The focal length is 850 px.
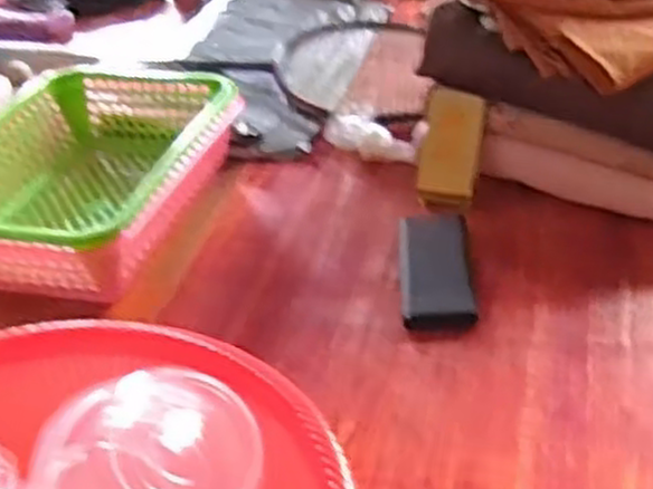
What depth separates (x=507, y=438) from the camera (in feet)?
1.96

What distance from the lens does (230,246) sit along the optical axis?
827 mm

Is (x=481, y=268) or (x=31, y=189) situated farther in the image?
(x=31, y=189)

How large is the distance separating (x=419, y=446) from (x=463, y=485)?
0.05 meters

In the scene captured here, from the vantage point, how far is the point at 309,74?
1072 millimetres

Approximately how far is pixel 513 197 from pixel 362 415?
1.022 ft

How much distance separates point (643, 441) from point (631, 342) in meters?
0.10

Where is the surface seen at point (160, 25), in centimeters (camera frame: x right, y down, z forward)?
(-23.5, -31.7, 128.6)

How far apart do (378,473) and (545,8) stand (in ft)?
1.45

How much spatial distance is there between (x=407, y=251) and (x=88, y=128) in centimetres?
41.1

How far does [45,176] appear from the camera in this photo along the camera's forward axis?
2.999 feet

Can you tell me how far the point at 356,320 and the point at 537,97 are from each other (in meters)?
0.28

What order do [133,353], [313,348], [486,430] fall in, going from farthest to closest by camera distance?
[313,348] > [486,430] > [133,353]

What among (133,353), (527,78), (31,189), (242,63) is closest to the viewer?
(133,353)

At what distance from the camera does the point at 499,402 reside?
0.63 metres

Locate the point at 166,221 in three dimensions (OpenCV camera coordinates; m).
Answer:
(-0.146, -0.021, 0.819)

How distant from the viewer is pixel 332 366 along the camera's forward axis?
2.219ft

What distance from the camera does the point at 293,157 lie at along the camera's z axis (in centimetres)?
95.6

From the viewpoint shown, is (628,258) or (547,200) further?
(547,200)

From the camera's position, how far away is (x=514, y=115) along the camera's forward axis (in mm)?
839

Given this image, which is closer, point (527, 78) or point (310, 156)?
point (527, 78)

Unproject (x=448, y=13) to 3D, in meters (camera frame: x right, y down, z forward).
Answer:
(0.119, -0.223, 0.822)

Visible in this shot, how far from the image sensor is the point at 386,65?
40.68 inches
